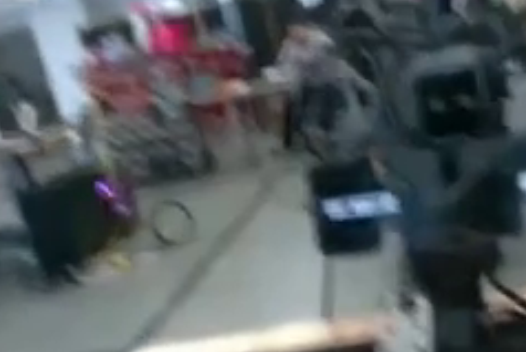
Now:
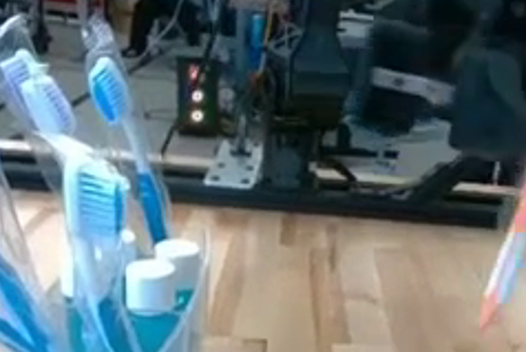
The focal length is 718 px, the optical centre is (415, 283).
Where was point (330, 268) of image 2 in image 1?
out of view
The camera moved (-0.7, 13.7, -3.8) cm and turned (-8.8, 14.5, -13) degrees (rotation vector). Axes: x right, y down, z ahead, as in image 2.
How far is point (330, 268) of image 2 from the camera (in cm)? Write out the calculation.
Match in image 1: out of view, so can't triangulate
Depth by eye ≈ 64.8 cm
